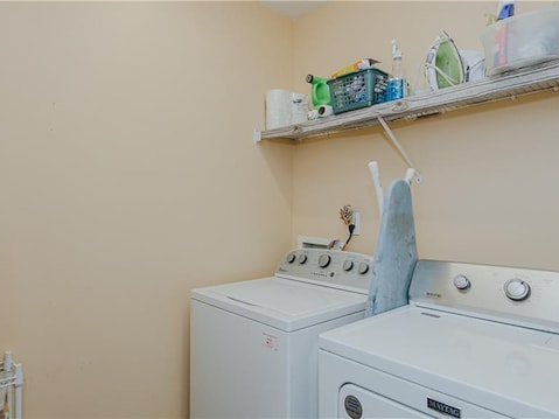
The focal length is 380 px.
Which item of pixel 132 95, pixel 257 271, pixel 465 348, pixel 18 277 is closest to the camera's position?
pixel 465 348

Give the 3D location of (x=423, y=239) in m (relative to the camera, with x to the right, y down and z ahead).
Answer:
(0.65, 0.14, 1.68)

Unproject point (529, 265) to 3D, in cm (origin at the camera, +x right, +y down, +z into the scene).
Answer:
(92, 21, 134)

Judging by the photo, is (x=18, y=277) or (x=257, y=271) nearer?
(x=18, y=277)

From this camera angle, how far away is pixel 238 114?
81.0 inches

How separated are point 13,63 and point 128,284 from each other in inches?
36.8

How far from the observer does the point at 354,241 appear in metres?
1.97

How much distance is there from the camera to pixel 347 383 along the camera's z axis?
100 cm

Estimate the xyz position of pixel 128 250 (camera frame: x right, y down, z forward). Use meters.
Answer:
(-0.64, 0.18, 1.71)

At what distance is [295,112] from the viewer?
2.08m

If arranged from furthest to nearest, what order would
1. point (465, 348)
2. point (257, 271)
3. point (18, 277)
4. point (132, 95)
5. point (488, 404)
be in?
point (257, 271) > point (132, 95) > point (18, 277) > point (465, 348) > point (488, 404)

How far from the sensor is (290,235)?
7.59 ft

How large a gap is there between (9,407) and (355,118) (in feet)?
5.47

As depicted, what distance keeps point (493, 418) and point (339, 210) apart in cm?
138

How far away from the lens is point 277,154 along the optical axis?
2.24m

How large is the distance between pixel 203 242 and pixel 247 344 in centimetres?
68

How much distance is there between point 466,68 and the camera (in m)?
1.39

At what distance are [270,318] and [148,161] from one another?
36.0 inches

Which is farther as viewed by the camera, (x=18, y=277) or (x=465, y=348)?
(x=18, y=277)

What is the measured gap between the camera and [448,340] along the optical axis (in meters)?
1.04

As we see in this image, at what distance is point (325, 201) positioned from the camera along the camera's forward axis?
213 cm

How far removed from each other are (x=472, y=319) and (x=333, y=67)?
150 centimetres

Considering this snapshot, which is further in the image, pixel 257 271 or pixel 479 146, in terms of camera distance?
pixel 257 271
